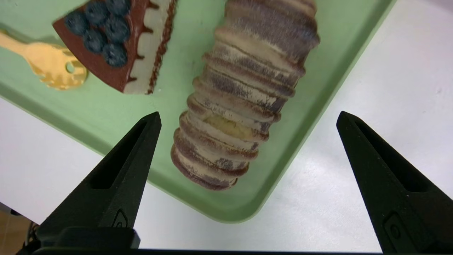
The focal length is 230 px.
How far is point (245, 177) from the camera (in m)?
0.203
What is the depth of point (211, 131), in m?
0.155
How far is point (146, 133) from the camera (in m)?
0.099
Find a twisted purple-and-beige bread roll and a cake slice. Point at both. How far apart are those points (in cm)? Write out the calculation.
Twisted purple-and-beige bread roll: pixel (266, 34), depth ≈ 13.1 cm
Cake slice: pixel (114, 32), depth ≈ 14.3 cm
Gap across the image ≈ 9.4 cm
Depth gap = 14.3 - 13.1 = 1.2 cm
Distance = √(gap across the image² + depth gap²) = √(9.4² + 1.2²) = 9.5 cm
